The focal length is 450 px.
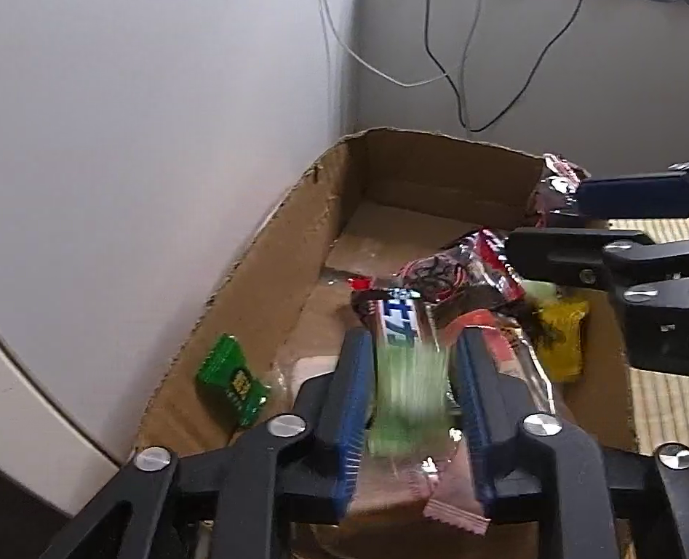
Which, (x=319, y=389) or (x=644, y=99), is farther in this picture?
(x=644, y=99)

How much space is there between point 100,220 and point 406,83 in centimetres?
56.3

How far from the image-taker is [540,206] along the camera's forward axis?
0.809ft

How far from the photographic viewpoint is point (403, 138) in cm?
29.5

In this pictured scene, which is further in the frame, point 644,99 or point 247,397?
point 644,99

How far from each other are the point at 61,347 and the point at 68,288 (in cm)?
2.6

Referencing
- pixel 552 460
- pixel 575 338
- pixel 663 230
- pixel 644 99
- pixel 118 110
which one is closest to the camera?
pixel 552 460

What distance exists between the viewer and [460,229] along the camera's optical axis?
0.310 meters

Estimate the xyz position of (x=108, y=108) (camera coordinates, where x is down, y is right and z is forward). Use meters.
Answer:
(-0.073, -0.111, 0.174)

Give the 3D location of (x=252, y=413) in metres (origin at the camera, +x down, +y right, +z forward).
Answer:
(0.065, -0.046, 0.208)

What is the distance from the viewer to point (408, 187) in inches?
12.57

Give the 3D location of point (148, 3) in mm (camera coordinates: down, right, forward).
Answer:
(-130, -103, 175)

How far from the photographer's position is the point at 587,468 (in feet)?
0.203

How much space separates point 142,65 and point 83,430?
179mm

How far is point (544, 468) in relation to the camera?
6.8 cm

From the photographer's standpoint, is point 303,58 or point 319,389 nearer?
point 319,389

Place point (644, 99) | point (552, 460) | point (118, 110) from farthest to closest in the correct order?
point (644, 99), point (118, 110), point (552, 460)

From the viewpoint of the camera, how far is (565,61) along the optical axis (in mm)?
542

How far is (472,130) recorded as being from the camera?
2.172 ft

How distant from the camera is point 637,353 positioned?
0.260 ft

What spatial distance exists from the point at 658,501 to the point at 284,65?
40.7cm

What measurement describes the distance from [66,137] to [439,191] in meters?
0.245

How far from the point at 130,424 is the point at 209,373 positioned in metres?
0.088
